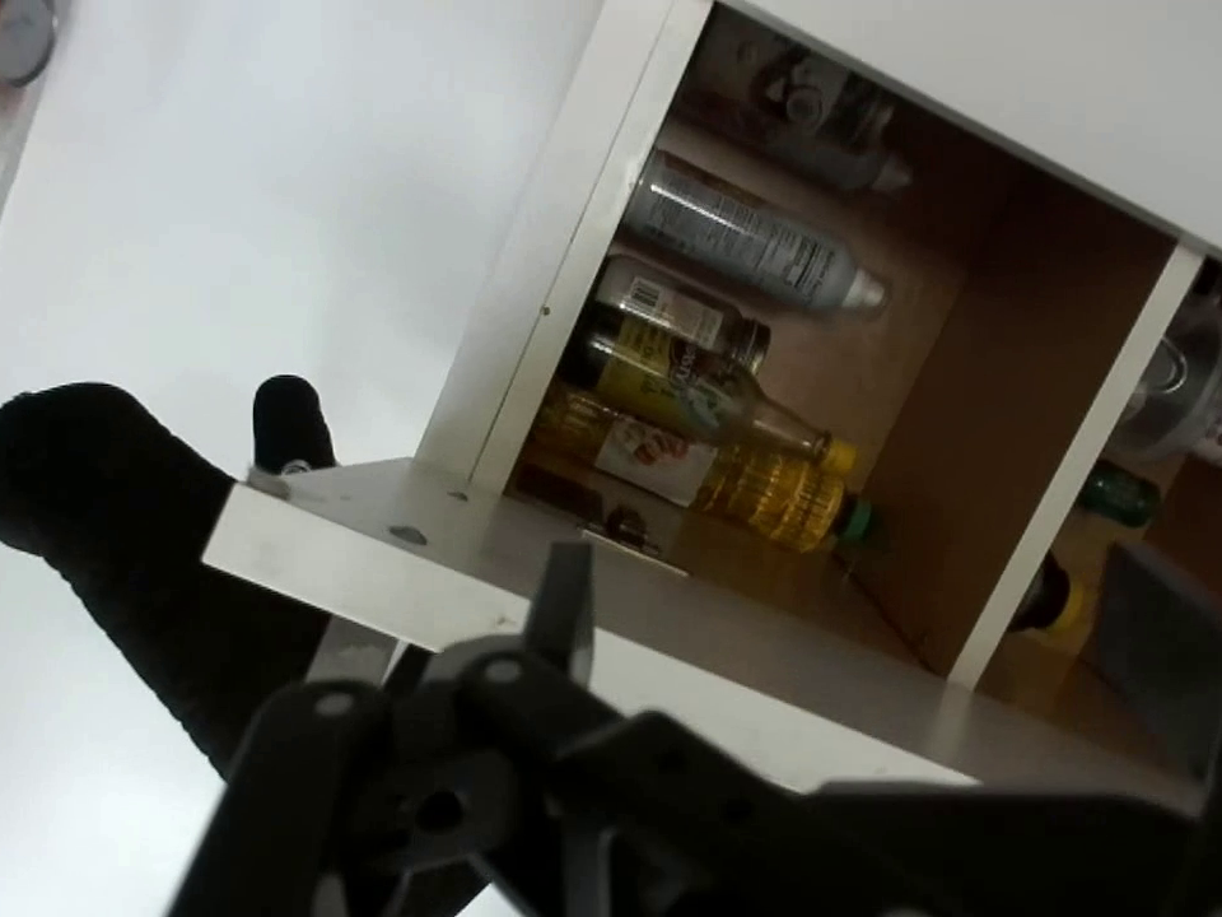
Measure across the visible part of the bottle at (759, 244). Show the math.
Actual size ≈ 5.1 cm
Opposite edges: (743, 281), (776, 210)
Size in the image = sqrt((776 - 743)^2 + (281 - 210)^2) = 78 px
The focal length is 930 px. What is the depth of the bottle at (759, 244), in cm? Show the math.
Depth = focal length * actual size / size in the image = 930 * 5.1 / 78 = 60.8 cm
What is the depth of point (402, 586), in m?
0.20
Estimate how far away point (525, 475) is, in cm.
59.9
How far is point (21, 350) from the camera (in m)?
0.76
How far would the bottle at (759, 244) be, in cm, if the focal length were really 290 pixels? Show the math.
Depth = focal length * actual size / size in the image = 290 * 5.1 / 78 = 19.0 cm
